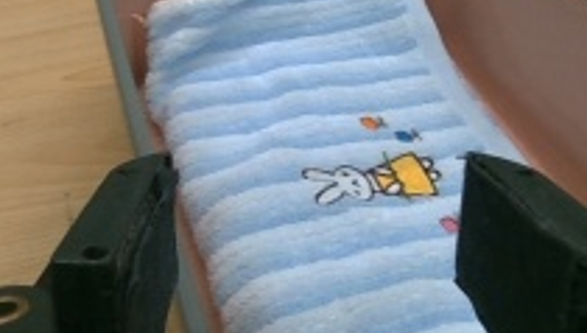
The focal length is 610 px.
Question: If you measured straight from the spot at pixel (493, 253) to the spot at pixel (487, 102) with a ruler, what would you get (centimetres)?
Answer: 24.0 cm

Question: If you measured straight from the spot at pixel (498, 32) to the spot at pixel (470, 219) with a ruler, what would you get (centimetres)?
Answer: 22.7 cm

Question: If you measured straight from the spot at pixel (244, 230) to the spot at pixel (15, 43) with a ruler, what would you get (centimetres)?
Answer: 19.8 cm

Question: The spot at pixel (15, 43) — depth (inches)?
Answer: 13.1 in

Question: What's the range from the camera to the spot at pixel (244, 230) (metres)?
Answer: 0.227 m

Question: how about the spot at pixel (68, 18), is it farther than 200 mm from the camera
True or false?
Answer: true

